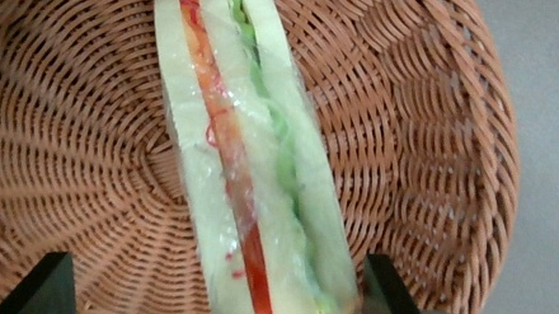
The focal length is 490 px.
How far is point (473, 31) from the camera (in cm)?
19.1
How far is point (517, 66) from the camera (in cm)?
25.0
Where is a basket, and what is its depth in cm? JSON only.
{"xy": [8, 140], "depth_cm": 25.3}
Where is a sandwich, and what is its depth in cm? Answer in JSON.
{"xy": [243, 122], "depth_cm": 16.4}
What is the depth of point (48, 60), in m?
0.243
